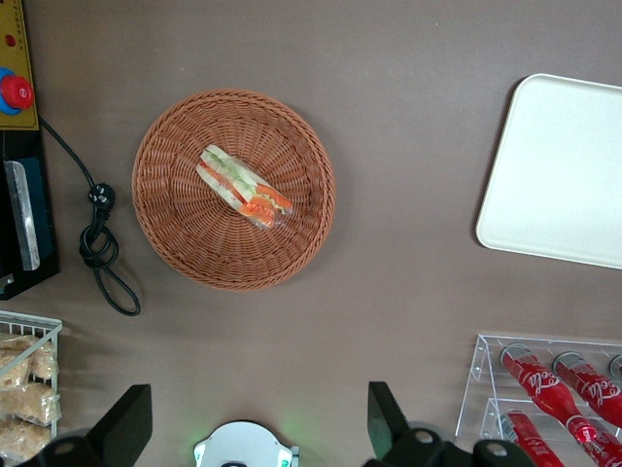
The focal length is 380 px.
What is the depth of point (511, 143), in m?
0.57
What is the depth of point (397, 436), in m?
0.11
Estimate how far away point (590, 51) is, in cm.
54.1
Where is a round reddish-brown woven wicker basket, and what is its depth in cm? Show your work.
Position in the image: (199, 235)
Edge pixels: (132, 189), (334, 189)
Size in the image = 334 - 132 = 202 px
True size ~ 29.2 cm
Distance from the camera = focal length * true size / size in the image = 380 * 29.2 / 202 = 54.9 cm
